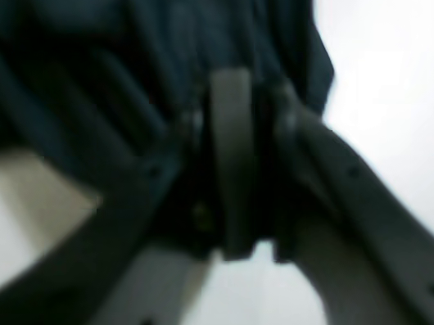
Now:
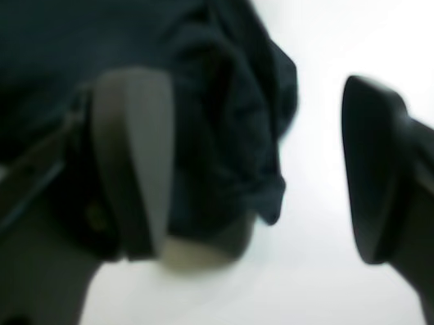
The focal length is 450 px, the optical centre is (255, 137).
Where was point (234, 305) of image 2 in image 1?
out of view
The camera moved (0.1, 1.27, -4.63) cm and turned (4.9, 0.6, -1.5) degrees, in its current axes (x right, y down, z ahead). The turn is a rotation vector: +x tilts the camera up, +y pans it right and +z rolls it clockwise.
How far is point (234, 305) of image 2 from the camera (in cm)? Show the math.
In image 1: out of view, so can't triangulate
Estimated depth ≈ 20.4 cm
